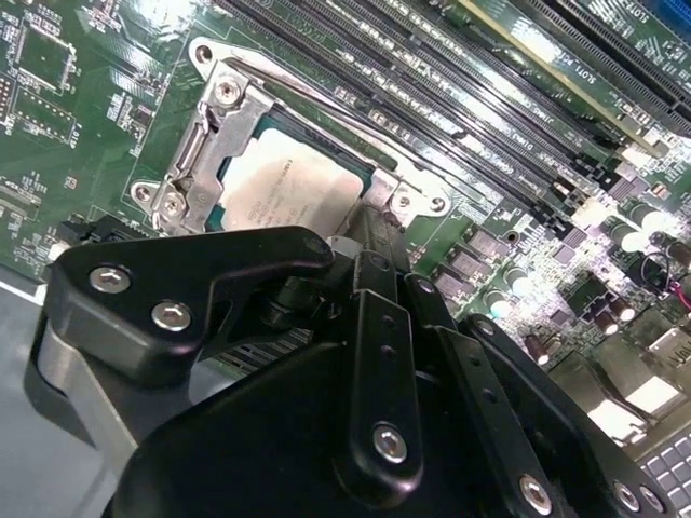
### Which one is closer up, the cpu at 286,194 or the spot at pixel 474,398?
In the comparison between the cpu at 286,194 and the spot at pixel 474,398, the closer to the camera is the spot at pixel 474,398.

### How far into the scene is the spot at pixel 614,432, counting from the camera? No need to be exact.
The depth of the spot at pixel 614,432 is 17 cm.

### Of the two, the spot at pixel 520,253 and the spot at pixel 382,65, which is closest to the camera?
Comparing how far the spot at pixel 520,253 and the spot at pixel 382,65 are from the camera, the nearer is the spot at pixel 382,65.

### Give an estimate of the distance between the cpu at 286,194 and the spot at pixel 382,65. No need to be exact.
The direct distance between the cpu at 286,194 and the spot at pixel 382,65 works out to 5 cm.

